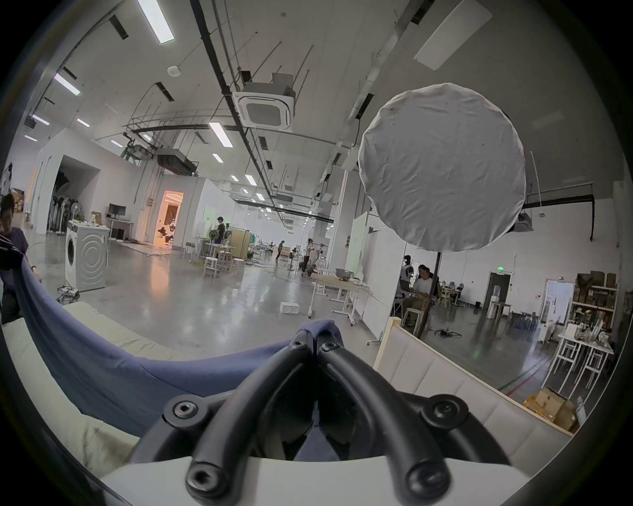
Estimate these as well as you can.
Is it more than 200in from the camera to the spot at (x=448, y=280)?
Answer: Yes
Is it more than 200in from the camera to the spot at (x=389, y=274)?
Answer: No
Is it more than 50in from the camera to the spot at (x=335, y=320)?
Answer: Yes
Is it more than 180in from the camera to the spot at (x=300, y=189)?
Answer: Yes
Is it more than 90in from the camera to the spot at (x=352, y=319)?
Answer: Yes
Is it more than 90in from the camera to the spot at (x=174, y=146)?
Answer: Yes
